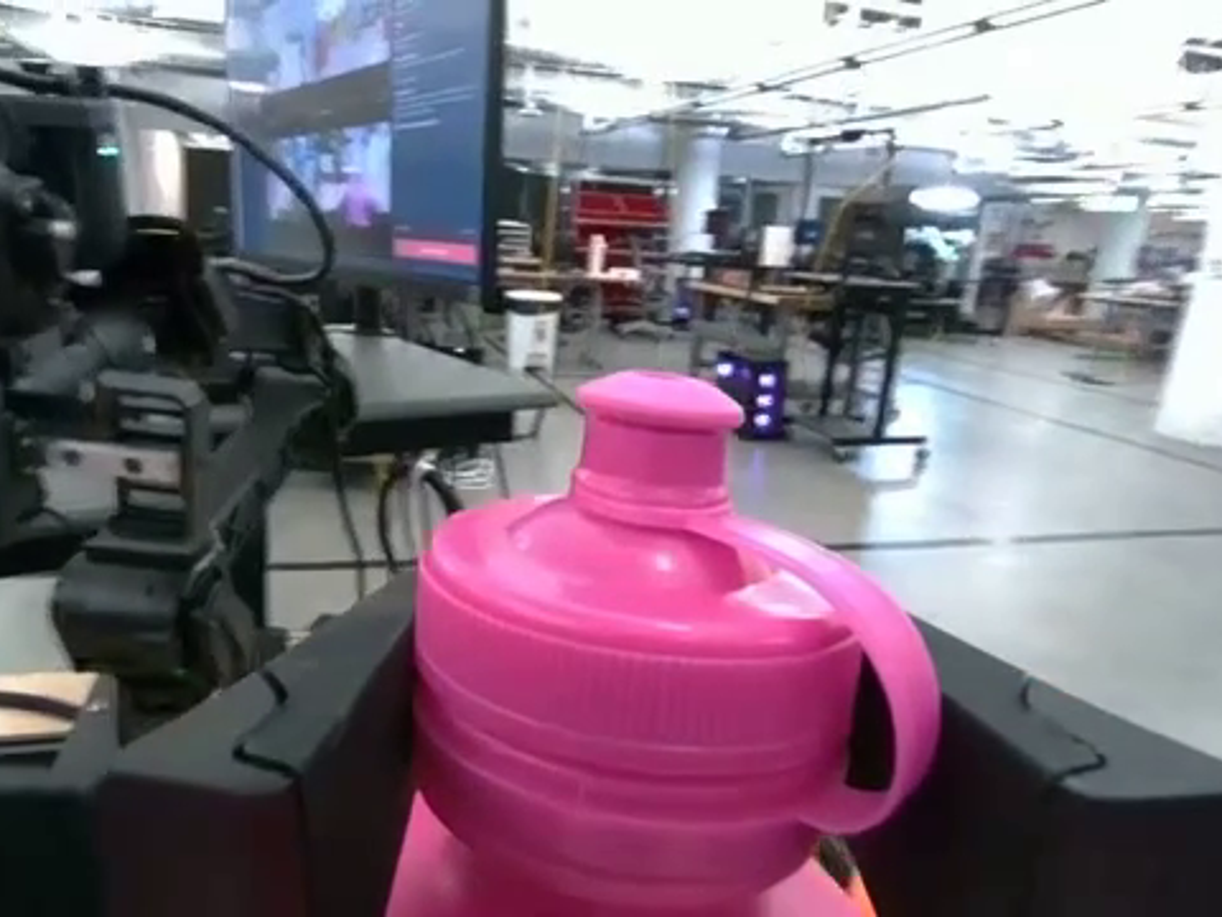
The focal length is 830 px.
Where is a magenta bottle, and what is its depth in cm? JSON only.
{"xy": [650, 632], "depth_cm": 7.1}
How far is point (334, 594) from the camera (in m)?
2.771
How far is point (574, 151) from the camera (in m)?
6.082
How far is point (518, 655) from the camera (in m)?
0.074
